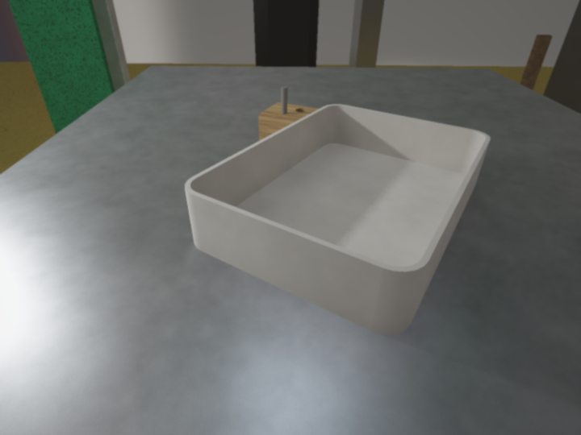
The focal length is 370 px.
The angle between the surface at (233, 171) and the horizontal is 90°.
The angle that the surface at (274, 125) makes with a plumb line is 0°.
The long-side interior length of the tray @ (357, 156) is 0.321m.
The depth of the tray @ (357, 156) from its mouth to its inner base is 0.063m.
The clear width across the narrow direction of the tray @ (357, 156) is 0.227m.
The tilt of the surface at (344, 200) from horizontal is 0°.
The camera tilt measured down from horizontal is 34°.
